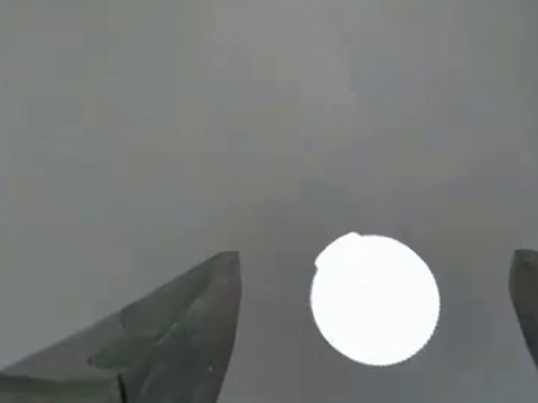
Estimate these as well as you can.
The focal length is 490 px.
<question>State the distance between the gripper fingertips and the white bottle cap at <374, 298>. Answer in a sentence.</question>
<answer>The distance from the fingertips to the white bottle cap at <374, 298> is 0.7 cm.</answer>
